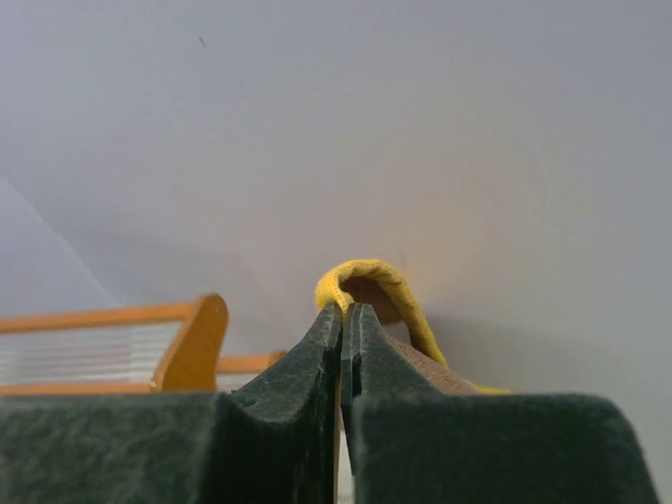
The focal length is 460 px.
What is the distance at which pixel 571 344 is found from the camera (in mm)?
330

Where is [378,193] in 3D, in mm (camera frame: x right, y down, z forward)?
(31, -43, 334)

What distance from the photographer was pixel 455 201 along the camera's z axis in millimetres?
302

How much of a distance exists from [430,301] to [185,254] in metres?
0.323

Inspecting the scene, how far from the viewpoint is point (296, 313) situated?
522mm

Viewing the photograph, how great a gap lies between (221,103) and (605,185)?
0.277 m

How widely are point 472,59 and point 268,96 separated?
5.99 inches

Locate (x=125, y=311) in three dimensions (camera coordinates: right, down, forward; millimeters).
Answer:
(-197, 56, 441)

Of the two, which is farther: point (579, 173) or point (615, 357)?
point (615, 357)

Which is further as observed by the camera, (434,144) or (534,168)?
(434,144)

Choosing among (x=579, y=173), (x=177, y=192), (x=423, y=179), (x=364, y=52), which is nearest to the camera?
(x=579, y=173)

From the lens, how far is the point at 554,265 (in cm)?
29.1

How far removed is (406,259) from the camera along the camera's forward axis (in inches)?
14.26

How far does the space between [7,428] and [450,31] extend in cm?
25.4

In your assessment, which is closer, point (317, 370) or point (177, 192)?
point (317, 370)

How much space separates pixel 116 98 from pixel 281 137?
0.604 ft

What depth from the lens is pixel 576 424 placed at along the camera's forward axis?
0.031 meters

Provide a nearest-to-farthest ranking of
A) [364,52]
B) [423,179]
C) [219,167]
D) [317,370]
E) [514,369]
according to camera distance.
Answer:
1. [317,370]
2. [364,52]
3. [423,179]
4. [514,369]
5. [219,167]

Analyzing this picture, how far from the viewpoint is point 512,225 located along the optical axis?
11.38 inches

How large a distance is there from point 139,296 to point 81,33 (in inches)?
18.21

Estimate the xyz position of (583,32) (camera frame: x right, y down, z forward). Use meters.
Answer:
(0.115, -0.103, 0.204)

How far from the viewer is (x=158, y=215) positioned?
534 millimetres

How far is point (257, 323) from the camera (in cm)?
59.2
